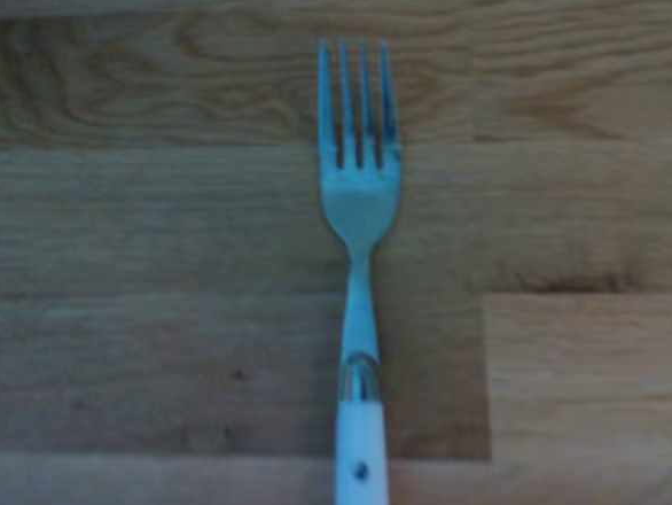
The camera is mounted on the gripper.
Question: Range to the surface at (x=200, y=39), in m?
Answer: It's about 0.247 metres away.

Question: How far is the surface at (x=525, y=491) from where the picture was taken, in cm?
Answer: 20.5 centimetres or so.

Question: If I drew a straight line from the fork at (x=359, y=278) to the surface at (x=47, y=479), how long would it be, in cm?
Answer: The distance is about 11.7 centimetres.

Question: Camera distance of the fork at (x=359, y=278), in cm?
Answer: The depth is 21.9 centimetres.

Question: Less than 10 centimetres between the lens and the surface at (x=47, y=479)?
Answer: No

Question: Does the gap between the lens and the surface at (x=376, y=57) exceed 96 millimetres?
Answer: Yes

